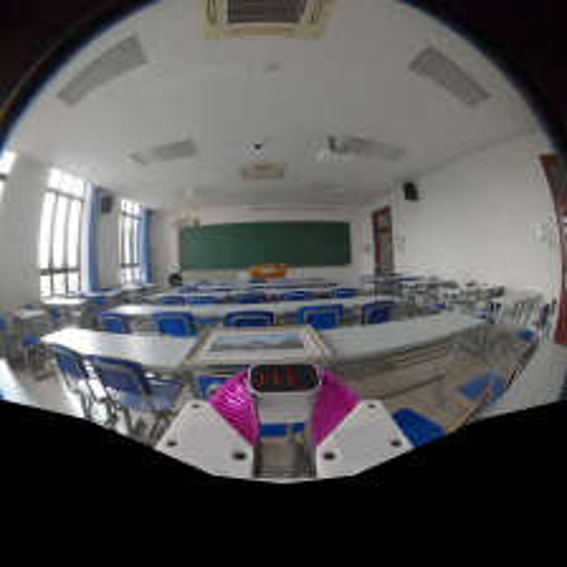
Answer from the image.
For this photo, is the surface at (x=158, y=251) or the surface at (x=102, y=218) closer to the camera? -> the surface at (x=102, y=218)
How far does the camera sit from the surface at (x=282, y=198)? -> 6.22 m
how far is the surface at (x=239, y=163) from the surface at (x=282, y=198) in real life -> 2.69 m
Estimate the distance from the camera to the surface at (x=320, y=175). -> 4.45 m
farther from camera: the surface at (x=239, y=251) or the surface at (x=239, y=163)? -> the surface at (x=239, y=251)
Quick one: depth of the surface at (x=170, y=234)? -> 6.29 m
